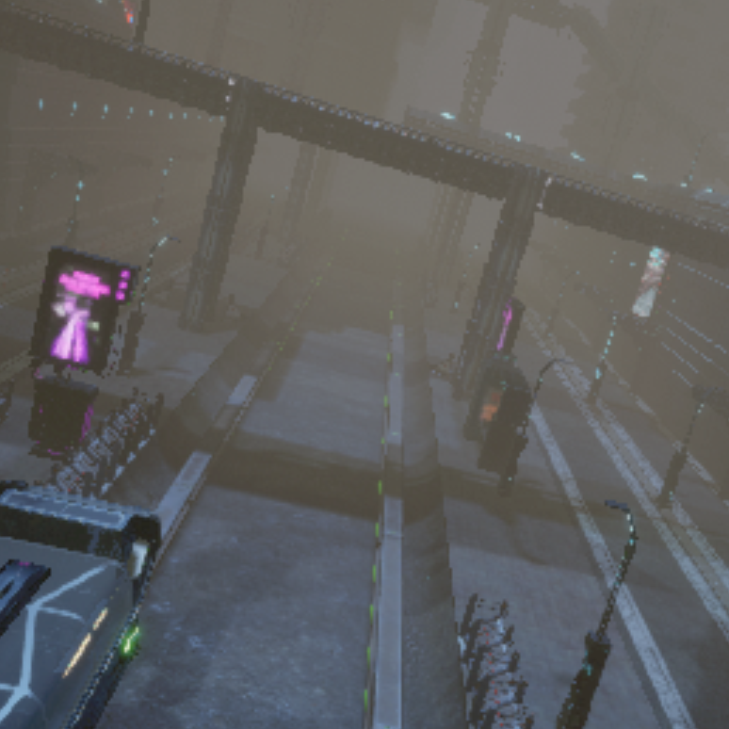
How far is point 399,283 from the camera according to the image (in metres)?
78.0

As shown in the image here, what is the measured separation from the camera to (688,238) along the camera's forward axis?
42.2 meters

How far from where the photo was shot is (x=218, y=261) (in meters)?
44.2

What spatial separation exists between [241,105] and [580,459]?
22849 mm

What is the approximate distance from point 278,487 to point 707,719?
649 inches

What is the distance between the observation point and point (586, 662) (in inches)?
790

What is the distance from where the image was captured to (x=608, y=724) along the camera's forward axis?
21.0 m

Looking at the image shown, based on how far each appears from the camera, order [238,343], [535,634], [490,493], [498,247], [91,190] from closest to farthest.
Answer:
1. [535,634]
2. [490,493]
3. [498,247]
4. [238,343]
5. [91,190]

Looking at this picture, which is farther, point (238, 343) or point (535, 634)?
point (238, 343)

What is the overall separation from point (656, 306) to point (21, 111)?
3966 centimetres

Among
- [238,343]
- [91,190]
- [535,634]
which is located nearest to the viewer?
[535,634]

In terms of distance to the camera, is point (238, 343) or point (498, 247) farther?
point (238, 343)

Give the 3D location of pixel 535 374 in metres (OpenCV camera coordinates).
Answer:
(11.05, 0.61, 55.96)

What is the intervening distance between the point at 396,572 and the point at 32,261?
104 feet

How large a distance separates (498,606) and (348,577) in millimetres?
4708

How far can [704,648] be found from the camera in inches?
1013

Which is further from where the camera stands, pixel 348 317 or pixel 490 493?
pixel 348 317

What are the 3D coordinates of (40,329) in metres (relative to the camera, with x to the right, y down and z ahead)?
(-8.74, -1.01, 27.42)

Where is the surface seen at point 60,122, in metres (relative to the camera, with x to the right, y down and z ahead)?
(-17.95, -14.89, 59.66)

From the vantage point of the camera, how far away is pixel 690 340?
50.9m

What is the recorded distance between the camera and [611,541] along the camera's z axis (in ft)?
106

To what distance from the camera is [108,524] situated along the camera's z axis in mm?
15191

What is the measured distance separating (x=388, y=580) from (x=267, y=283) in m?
37.2
